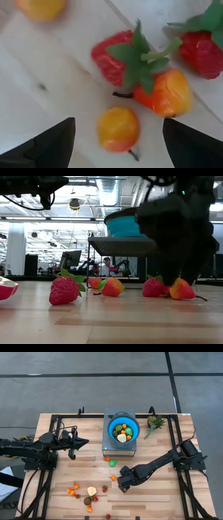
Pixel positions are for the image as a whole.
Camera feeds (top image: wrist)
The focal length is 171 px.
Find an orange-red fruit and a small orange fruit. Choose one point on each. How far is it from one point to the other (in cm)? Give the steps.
Orange-red fruit: at (166, 95), depth ≈ 9.4 cm
Small orange fruit: at (117, 129), depth ≈ 10.4 cm
Gap in the image plane ≈ 3.4 cm
Depth gap = 10.4 − 9.4 = 1.0 cm
Distance = √(gap in the image plane² + depth gap²) = √(3.4² + 1.0²) = 3.5 cm
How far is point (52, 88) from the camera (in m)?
0.13
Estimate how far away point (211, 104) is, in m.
0.12
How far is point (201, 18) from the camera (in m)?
0.09
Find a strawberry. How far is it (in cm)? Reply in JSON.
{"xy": [116, 63], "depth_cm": 8.9}
